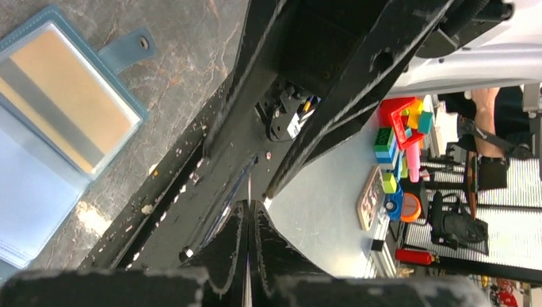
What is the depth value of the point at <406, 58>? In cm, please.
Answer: Relative to the camera, the point at <406, 58> sits at a depth of 16 cm.
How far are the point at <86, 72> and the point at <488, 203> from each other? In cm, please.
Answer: The actual distance between the point at <86, 72> and the point at <488, 203> is close to 422 cm.
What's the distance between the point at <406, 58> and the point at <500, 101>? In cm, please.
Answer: Between the point at <406, 58> and the point at <500, 101>, the distance is 150 cm.
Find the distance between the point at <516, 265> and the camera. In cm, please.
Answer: In camera coordinates, the point at <516, 265> has a depth of 358 cm.
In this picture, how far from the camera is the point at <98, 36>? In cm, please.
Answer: From where the picture was taken, the point at <98, 36> is about 26 cm away.
